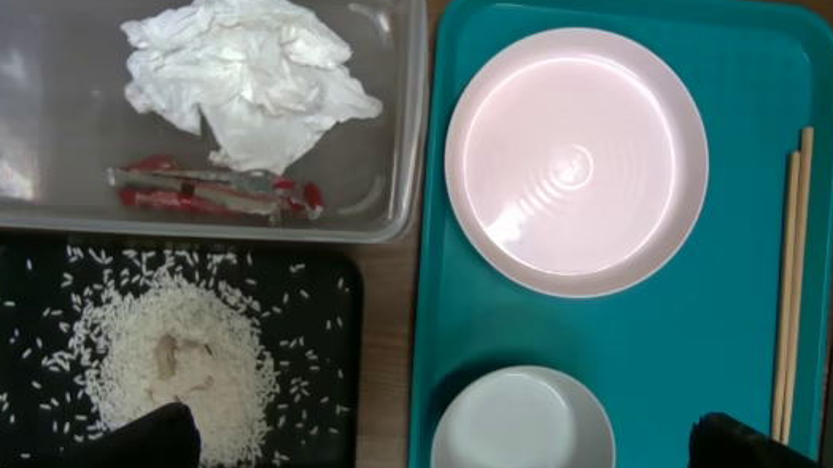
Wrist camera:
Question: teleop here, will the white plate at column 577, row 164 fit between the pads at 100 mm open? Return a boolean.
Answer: false

